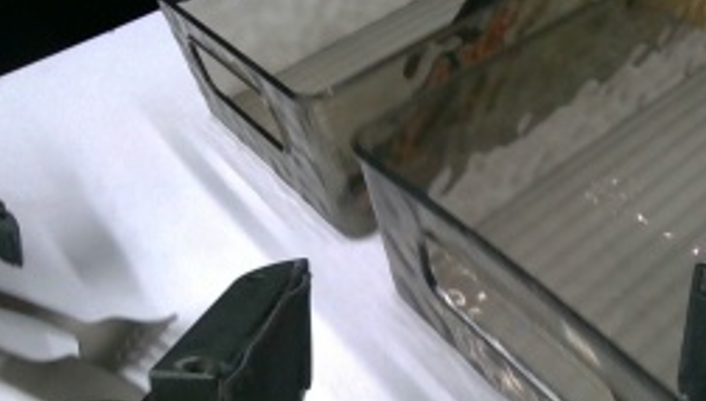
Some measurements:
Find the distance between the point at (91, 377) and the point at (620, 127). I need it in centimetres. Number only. 25.8
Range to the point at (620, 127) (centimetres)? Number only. 28.8
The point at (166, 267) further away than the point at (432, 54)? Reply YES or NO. YES
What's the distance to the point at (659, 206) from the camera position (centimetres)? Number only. 24.7
